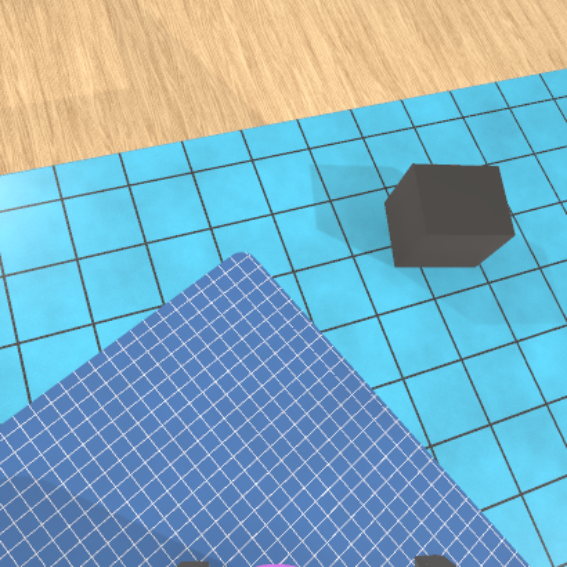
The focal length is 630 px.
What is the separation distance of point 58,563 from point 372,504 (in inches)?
6.81

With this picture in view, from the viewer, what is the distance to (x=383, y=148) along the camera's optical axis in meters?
0.457

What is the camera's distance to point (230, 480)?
35.3 cm

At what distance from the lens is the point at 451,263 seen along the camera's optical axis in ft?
1.392

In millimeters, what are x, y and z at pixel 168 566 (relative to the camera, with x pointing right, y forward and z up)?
(-61, 332, -149)

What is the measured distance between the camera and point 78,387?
355 mm

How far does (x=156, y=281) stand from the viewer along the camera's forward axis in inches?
15.24

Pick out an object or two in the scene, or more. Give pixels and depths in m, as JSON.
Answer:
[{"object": "block", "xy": [448, 216], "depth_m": 0.383}]

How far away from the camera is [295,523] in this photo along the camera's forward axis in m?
0.352

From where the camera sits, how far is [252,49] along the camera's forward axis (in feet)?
5.060

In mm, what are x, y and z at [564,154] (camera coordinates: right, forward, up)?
(218, 489, 100)

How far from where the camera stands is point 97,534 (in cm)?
33.0

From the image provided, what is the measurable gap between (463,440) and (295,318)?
0.417ft

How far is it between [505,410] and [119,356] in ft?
0.795

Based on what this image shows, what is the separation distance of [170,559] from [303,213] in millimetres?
226
